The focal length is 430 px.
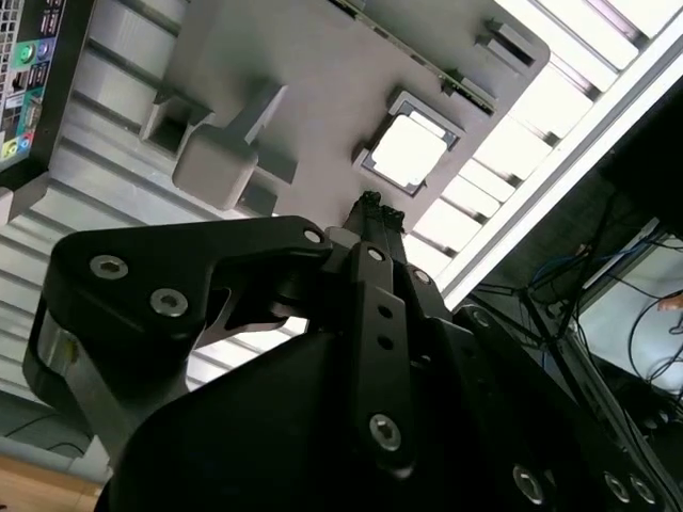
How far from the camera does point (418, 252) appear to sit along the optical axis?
0.373 m

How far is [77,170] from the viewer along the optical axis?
0.336 m

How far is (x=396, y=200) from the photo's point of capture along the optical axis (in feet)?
1.108

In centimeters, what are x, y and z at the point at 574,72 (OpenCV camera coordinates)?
(16.4, -12.7, 29.1)

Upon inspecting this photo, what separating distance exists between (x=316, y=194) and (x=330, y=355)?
10.31 inches

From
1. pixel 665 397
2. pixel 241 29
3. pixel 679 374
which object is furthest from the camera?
pixel 665 397

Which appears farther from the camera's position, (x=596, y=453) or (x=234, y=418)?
(x=596, y=453)

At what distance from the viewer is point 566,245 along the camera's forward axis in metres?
1.349

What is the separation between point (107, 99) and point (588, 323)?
4.729 feet

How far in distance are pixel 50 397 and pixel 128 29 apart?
0.927ft

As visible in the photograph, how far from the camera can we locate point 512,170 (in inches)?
12.98

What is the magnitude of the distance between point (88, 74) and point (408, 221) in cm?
26.0

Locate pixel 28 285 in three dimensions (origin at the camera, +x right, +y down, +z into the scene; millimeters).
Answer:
(-297, 30, 399)

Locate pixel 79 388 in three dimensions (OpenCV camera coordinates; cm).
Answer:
(-4.4, 2.3, 7.2)

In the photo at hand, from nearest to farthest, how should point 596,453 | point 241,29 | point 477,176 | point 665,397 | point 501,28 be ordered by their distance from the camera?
point 596,453 < point 501,28 < point 241,29 < point 477,176 < point 665,397

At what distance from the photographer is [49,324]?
0.075 metres

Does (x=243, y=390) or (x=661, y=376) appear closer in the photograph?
(x=243, y=390)

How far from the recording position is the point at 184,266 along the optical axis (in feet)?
0.274

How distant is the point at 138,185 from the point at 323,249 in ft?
0.936

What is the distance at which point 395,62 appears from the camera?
28.3 centimetres

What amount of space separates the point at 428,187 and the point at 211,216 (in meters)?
0.181

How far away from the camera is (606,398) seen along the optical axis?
1076 millimetres

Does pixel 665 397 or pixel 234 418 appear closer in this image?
pixel 234 418
